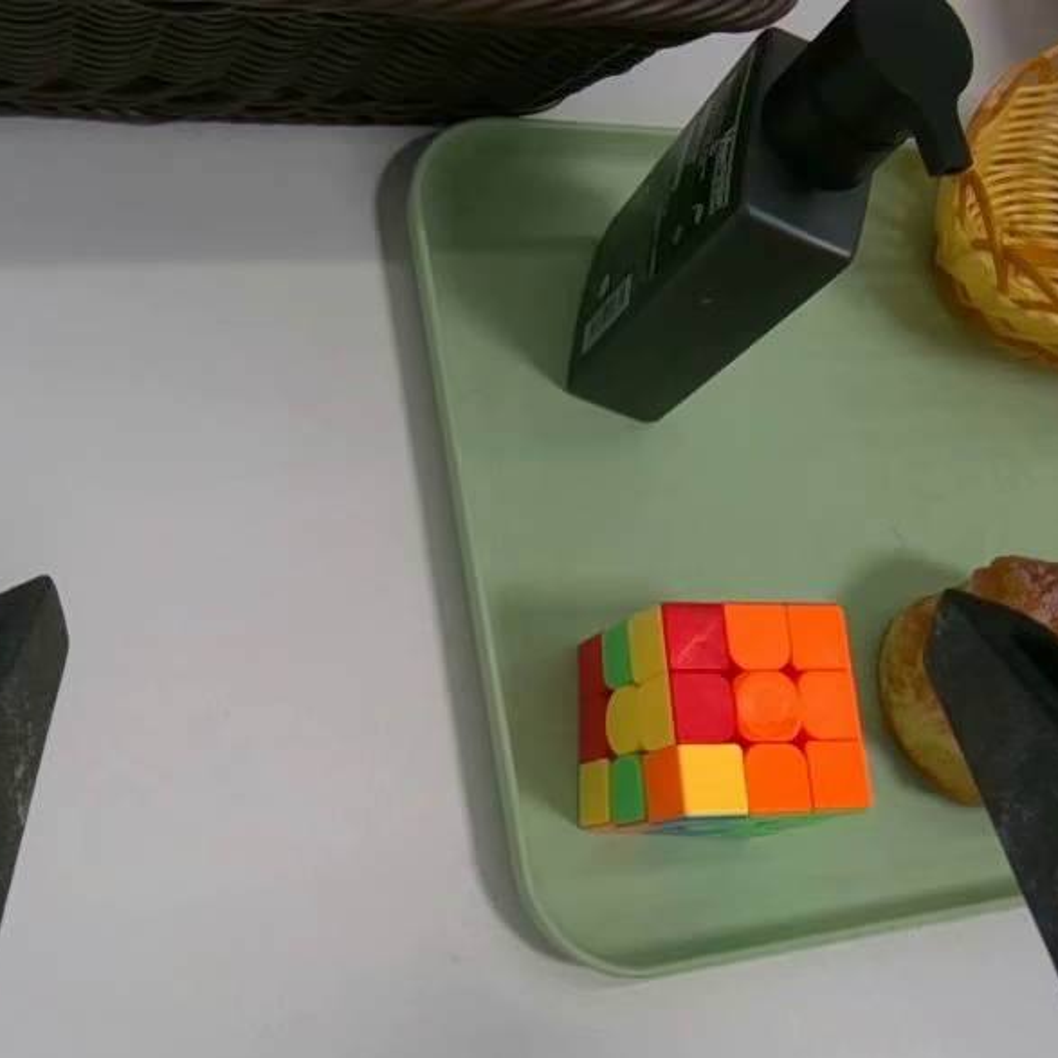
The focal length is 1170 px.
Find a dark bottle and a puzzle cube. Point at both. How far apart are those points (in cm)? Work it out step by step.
Dark bottle: pixel (736, 228), depth ≈ 27.7 cm
Puzzle cube: pixel (720, 700), depth ≈ 29.2 cm
Offset across the image ≈ 11.3 cm
Depth offset = 29.2 - 27.7 = 1.5 cm
Distance = √(offset across the image² + depth offset²) = √(11.3² + 1.5²) = 11.4 cm
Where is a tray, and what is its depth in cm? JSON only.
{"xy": [880, 456], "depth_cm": 39.5}
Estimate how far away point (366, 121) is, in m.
0.37
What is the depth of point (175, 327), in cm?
33.9
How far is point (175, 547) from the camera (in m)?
0.32
